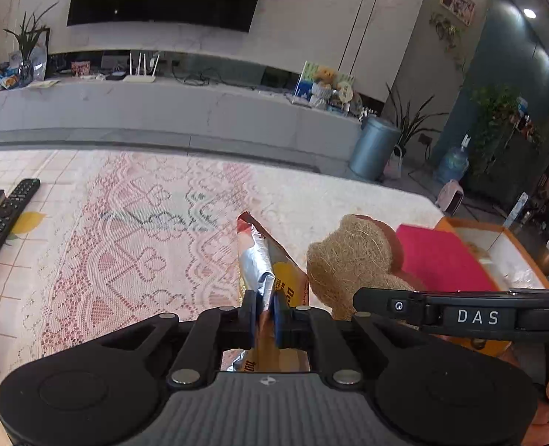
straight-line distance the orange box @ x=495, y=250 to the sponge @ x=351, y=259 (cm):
54.4
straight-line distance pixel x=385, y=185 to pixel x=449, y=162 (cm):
104.1
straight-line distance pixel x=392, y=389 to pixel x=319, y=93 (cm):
189.9
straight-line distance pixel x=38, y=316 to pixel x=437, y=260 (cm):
42.9
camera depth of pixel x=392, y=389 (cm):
5.2
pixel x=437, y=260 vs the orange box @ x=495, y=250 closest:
pixel x=437, y=260
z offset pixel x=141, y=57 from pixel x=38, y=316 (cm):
117.9
